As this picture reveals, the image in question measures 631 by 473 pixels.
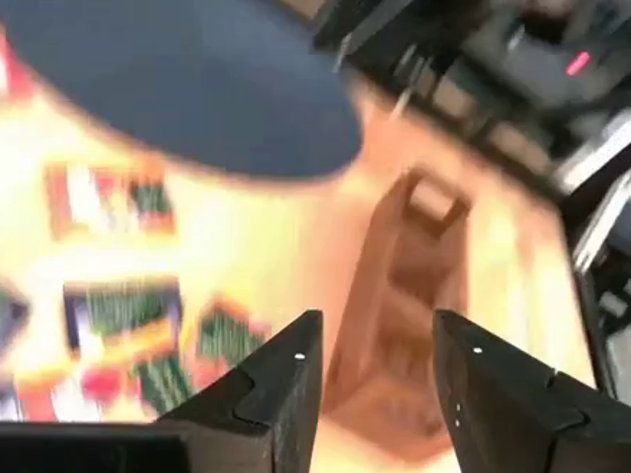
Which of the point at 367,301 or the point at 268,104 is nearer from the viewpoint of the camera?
the point at 367,301

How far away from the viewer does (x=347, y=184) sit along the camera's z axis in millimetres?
455

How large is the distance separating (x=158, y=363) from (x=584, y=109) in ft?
2.00

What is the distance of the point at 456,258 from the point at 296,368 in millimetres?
329

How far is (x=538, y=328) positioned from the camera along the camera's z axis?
47.4 cm

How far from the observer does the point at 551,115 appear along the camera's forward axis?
0.62 metres

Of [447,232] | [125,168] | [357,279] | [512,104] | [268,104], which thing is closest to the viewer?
[125,168]

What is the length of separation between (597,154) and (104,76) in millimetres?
634

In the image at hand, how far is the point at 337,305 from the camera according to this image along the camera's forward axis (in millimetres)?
350

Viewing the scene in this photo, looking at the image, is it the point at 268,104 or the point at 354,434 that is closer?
the point at 354,434

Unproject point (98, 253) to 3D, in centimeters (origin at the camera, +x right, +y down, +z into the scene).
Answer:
(-12.9, 1.0, 27.8)

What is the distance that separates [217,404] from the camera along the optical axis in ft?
0.20

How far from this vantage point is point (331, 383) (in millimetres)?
292

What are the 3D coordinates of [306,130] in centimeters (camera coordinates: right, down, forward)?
(-0.9, -10.7, 47.4)

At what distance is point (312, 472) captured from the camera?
26.1cm

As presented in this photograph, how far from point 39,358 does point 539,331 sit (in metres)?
0.44

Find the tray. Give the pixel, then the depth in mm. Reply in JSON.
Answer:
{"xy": [397, 324], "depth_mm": 340}

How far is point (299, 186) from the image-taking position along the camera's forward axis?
0.41 m
